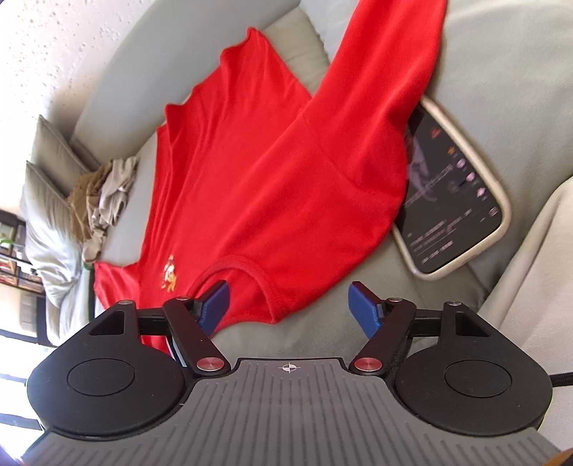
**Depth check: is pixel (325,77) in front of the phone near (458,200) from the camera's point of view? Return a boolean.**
False

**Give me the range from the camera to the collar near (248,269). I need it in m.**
Approx. 0.237 m.

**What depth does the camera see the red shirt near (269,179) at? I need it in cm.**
Approx. 26.1 cm.

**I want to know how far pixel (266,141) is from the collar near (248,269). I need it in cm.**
Approx. 15.7 cm.

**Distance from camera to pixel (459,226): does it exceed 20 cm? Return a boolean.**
False

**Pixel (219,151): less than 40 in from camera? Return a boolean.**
True

